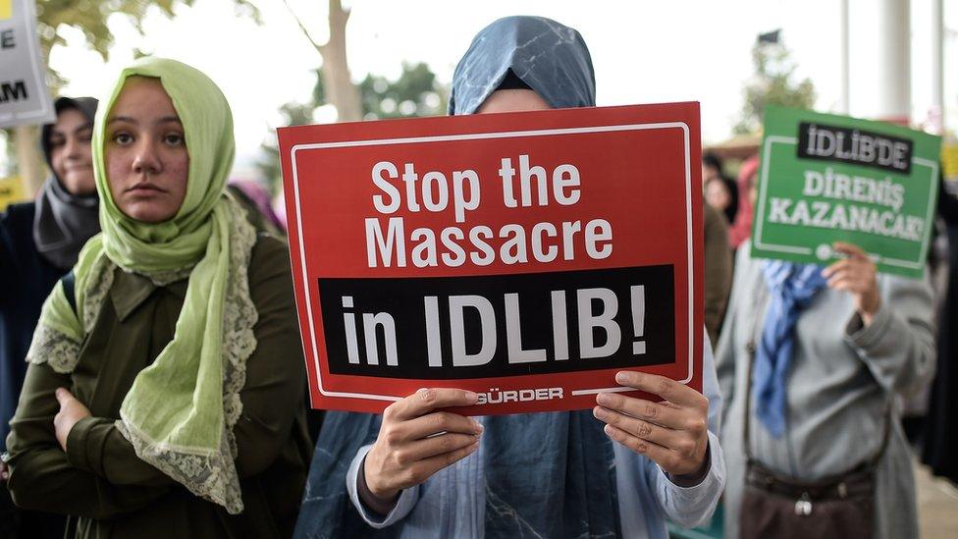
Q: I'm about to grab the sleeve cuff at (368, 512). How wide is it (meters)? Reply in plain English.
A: For the sleeve cuff at (368, 512), the width is 0.09 m.
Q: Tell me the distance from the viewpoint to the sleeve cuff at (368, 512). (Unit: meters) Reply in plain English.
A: From the viewpoint of this photo, the sleeve cuff at (368, 512) is 1.55 m away.
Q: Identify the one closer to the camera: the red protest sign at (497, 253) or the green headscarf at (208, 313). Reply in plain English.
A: Of the red protest sign at (497, 253) and the green headscarf at (208, 313), the shallower in depth is the red protest sign.
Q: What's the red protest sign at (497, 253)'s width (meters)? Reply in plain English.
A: The red protest sign at (497, 253) is roughly 0.48 m across.
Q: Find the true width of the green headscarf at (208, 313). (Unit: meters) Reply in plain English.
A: Width-wise, the green headscarf at (208, 313) comes in at 0.30 m.
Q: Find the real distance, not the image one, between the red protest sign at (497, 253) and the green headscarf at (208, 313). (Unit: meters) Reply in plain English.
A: The vector from the red protest sign at (497, 253) to the green headscarf at (208, 313) has a length of 0.56 m.
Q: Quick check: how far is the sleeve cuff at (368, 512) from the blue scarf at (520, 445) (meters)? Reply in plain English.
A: Between the sleeve cuff at (368, 512) and the blue scarf at (520, 445), the distance is 0.22 m.
